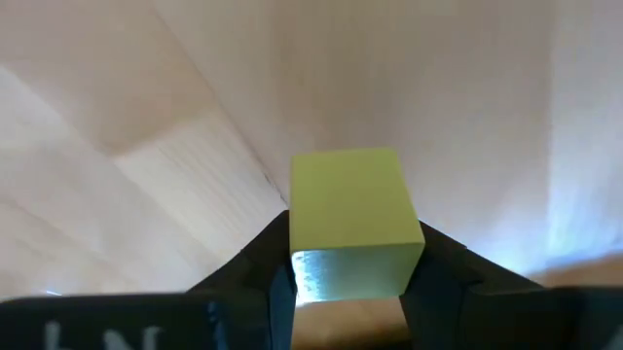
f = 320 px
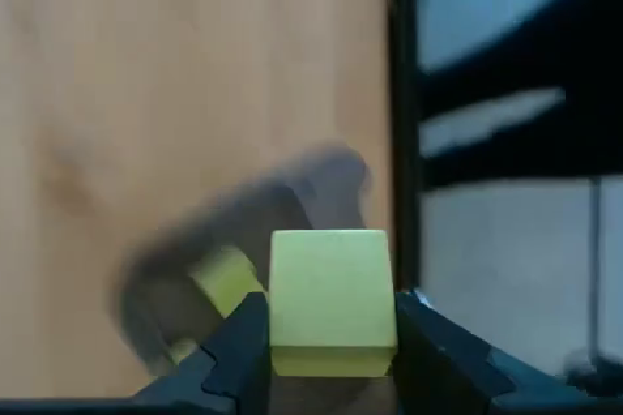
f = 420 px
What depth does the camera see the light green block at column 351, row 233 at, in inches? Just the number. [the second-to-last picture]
2.9

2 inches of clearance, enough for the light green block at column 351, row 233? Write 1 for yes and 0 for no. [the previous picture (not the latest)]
1

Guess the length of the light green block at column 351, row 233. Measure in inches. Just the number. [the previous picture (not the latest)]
1.7

